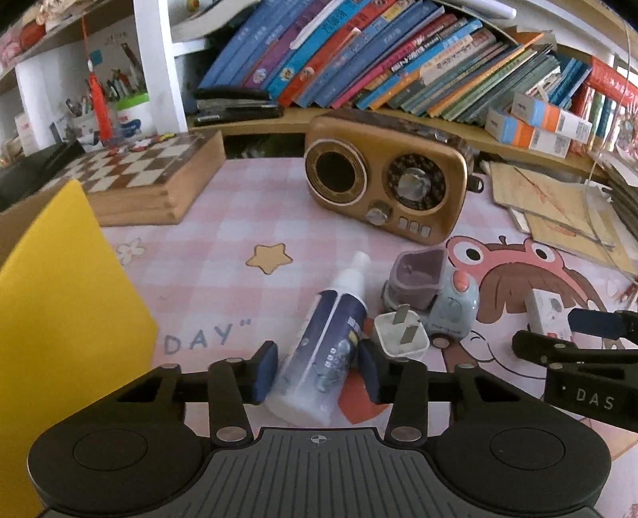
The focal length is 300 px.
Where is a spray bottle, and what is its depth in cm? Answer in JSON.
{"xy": [311, 378], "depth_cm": 12.5}
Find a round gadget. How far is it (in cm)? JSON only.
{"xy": [335, 169], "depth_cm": 22.7}
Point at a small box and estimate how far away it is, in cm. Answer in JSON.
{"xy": [543, 116], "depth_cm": 28.1}
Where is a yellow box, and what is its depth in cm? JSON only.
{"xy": [78, 333], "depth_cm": 9.6}
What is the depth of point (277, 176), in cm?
31.2
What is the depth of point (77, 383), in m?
0.088
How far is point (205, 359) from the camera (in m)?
0.165
